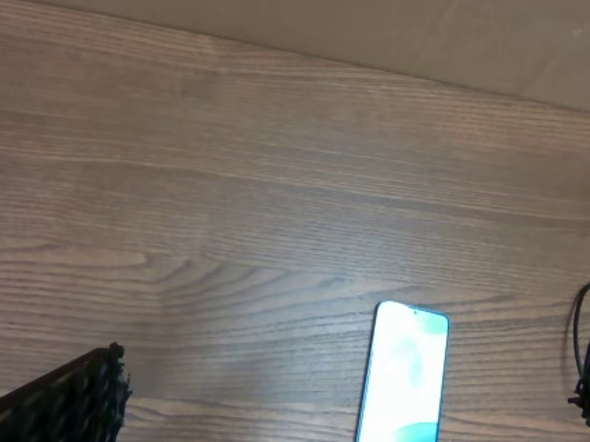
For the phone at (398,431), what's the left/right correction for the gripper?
0.051 metres right.

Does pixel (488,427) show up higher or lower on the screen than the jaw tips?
Lower.

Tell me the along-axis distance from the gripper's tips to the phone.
0.209 metres.

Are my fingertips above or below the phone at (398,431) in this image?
Above.

